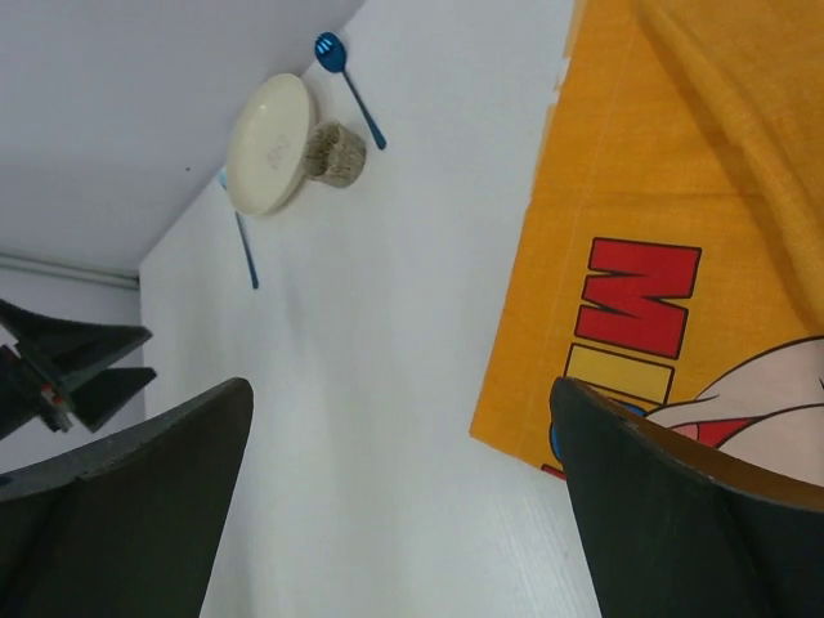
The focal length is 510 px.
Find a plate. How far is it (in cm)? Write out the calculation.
Position in the image: (276, 122)
Edges: (255, 213), (285, 74)
Apparent size = sqrt((285 - 255)^2 + (213 - 74)^2) = 142 px
Real size ≈ 19.6 cm
Depth = focal length * real size / apparent size = 510 * 19.6 / 142 = 70.4 cm
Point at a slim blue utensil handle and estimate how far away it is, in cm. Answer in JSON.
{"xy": [370, 121], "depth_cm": 57.5}
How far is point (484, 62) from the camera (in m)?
0.47
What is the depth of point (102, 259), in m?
0.96
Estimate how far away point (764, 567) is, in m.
0.06
